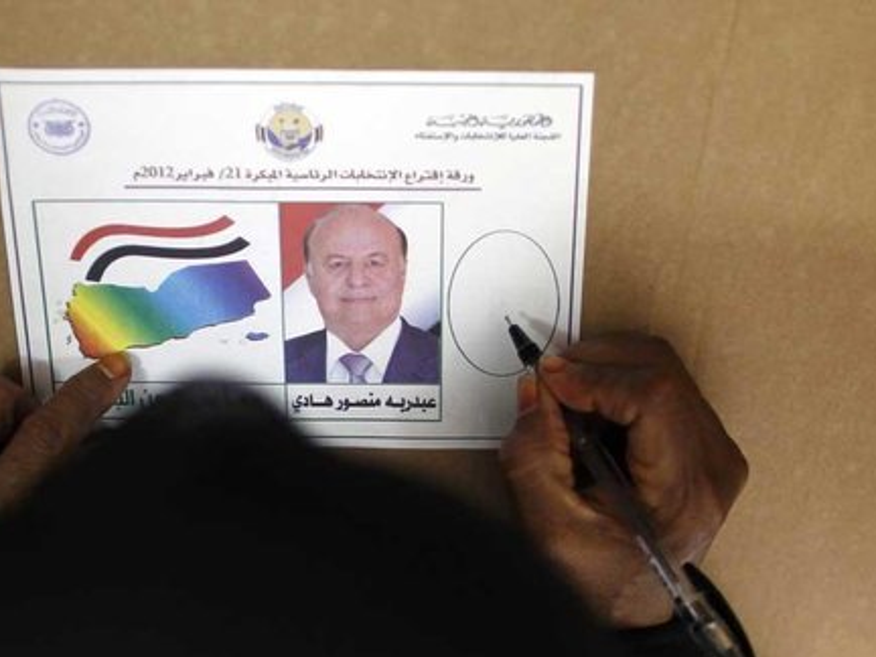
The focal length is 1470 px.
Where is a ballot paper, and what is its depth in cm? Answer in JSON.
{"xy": [297, 236], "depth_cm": 51.7}
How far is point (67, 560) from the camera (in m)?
0.35
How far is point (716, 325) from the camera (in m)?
0.52
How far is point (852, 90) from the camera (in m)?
0.49
